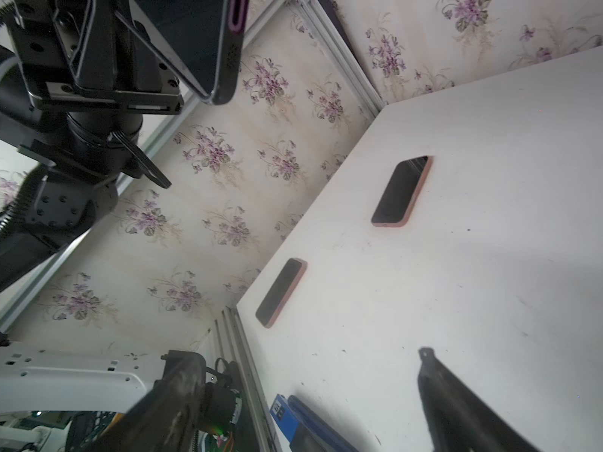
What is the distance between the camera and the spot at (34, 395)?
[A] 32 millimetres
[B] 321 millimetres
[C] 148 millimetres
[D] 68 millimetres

B

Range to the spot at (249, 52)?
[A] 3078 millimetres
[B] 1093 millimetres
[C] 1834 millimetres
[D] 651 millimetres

D

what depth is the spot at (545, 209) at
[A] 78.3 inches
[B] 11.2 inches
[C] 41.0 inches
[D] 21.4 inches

B

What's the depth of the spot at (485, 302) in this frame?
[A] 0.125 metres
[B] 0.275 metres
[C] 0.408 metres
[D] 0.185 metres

B

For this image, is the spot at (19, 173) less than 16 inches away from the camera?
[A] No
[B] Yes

A

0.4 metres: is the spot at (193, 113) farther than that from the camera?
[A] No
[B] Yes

B

